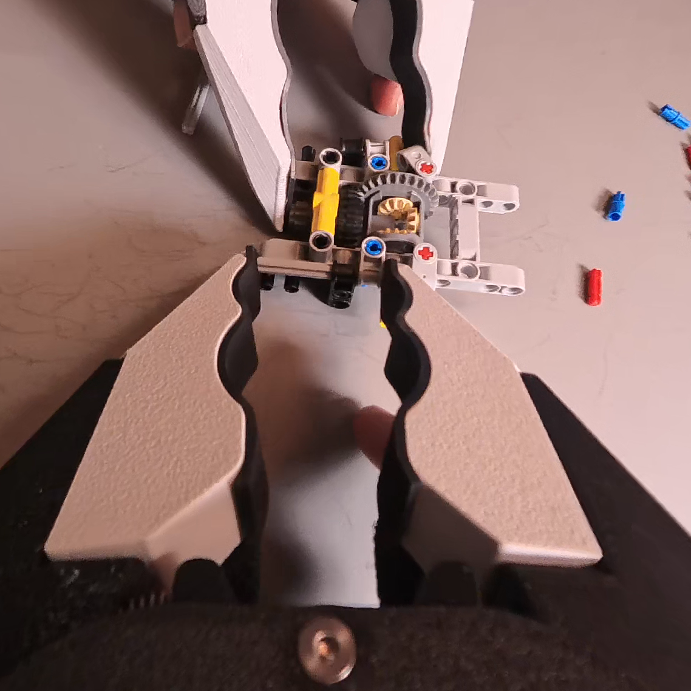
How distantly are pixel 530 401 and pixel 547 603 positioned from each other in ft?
0.11

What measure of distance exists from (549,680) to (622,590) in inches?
0.69

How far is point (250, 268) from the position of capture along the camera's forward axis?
0.12 meters

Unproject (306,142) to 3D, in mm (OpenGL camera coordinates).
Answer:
(-15, 79, -182)

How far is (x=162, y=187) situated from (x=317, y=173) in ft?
0.17

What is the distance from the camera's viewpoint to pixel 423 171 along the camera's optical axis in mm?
161

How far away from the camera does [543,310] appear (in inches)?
7.47

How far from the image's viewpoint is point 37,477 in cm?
7.1

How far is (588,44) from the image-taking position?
24.5 centimetres

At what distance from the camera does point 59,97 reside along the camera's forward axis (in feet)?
0.53

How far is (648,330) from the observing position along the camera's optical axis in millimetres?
200

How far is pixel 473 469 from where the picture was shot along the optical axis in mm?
75

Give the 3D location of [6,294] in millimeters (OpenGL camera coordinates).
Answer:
(-100, 16, -139)

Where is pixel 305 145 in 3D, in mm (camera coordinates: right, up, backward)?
(-16, 78, -182)

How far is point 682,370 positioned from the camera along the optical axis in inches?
7.85

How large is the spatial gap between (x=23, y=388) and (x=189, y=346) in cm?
7.1
